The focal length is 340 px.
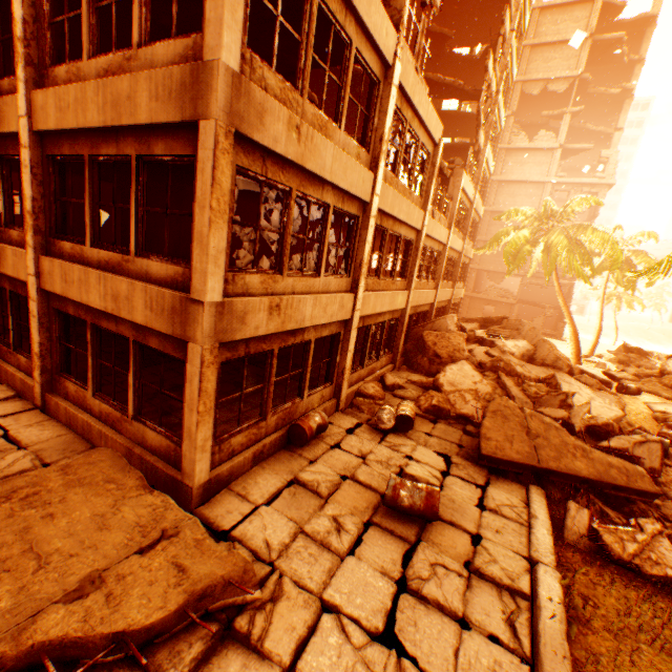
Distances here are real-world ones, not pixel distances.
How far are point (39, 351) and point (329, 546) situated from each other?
7.38 m

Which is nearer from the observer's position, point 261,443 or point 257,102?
point 257,102

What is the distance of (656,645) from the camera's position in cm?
463

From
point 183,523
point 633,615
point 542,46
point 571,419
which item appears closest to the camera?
point 183,523

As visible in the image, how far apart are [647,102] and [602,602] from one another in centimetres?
9309

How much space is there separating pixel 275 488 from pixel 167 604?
274cm

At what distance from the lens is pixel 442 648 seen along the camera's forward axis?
13.3 ft

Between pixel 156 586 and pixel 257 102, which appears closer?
pixel 156 586

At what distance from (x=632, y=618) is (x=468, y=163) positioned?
61.7 ft

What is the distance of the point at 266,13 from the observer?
7.06 meters

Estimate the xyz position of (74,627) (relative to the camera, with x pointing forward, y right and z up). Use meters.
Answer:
(3.24, -2.53, -2.81)

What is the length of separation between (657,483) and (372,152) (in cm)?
1125

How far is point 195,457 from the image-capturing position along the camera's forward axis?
536 centimetres

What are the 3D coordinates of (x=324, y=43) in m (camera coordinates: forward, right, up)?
(7.77, -0.25, 6.76)

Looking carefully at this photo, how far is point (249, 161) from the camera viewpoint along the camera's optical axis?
5.02 metres

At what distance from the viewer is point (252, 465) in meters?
6.79

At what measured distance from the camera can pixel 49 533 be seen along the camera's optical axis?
13.6 feet

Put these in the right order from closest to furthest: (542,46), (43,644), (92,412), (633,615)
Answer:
(43,644), (633,615), (92,412), (542,46)

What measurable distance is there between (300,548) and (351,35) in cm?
912

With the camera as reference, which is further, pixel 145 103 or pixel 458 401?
pixel 458 401

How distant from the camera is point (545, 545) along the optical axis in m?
5.77

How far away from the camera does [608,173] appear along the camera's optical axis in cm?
3164

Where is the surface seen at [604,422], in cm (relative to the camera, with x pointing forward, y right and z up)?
(949, 758, -245)
